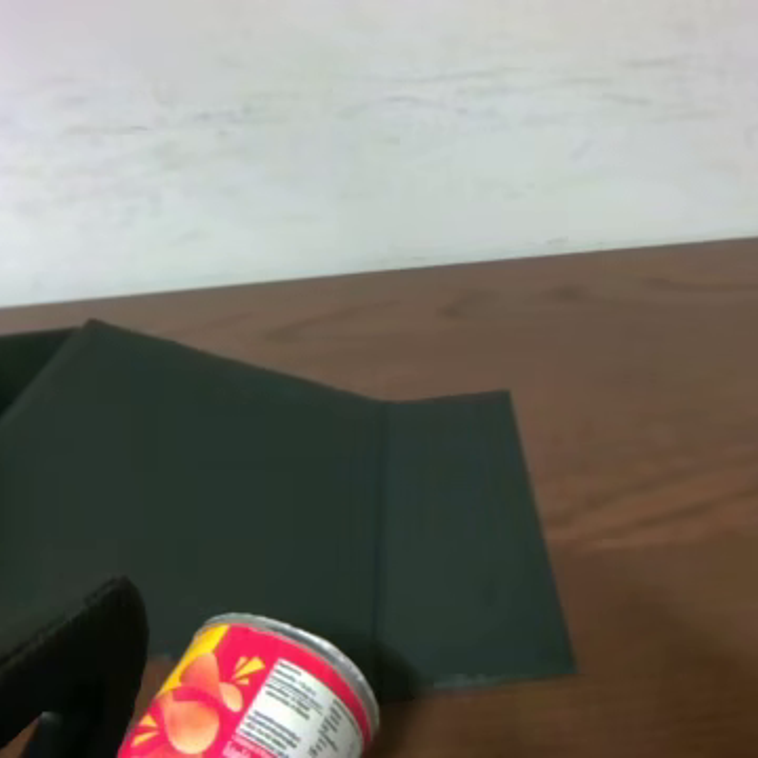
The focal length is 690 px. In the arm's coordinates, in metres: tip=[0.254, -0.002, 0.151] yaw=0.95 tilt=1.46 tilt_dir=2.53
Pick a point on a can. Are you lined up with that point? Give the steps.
Can: at (264, 695)
Spot straight below the gripper: below the image
Error right in the image ≈ -0.066 m
Error up in the image ≈ 0.055 m
Image right, in the arm's axes = (cos(yaw), sin(yaw)) = (cos(0.95), sin(0.95)) = (0.582, 0.813)
Image up, in the arm's axes = (-sin(yaw), cos(yaw)) = (-0.813, 0.582)
Move = error right * image right + error up * image up = -0.066 * (0.582, 0.813) + 0.055 * (-0.813, 0.582) = (-0.083, -0.022) m
Goal = tip + move = (0.254, -0.002) + (-0.083, -0.022) = (0.171, -0.024) m
Length of the move = sqrt((-0.083)^2 + (-0.022)^2) = 0.086 m
Lined up (within 0.02 m)? 0.086 >= 0.02, so no
